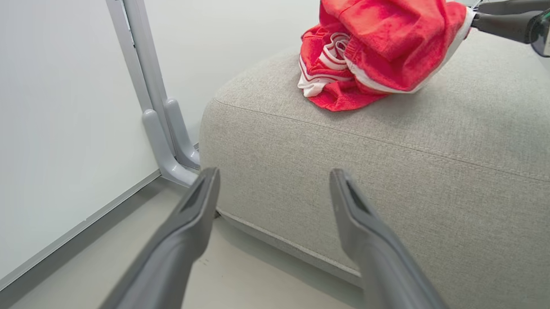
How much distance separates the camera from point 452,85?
1.249ft

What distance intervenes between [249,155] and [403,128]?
21.1 centimetres

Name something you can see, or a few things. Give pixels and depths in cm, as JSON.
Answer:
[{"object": "white frame post", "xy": [147, 80], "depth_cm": 62.7}, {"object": "seat", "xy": [413, 155], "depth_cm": 31.7}, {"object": "clothing", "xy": [379, 41], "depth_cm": 29.2}]

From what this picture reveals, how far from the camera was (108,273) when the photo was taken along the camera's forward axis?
534 mm

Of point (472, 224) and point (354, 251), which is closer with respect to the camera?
point (354, 251)

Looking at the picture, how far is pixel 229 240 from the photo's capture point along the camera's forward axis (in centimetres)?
60.6

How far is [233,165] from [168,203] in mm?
351

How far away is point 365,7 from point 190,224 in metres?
0.325

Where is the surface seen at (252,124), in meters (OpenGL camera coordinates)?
(-0.033, 0.044, -0.408)

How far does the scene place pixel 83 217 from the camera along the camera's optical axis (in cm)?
55.6

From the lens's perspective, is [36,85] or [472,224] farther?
[36,85]

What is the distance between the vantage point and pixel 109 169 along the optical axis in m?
0.585

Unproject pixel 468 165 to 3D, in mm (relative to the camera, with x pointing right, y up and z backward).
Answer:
(207, -12, -297)

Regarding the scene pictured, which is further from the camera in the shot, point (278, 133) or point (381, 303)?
point (278, 133)

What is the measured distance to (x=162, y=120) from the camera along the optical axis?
2.223 feet

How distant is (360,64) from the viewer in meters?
0.314

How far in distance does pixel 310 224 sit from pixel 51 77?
19.44 inches

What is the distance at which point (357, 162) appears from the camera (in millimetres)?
339
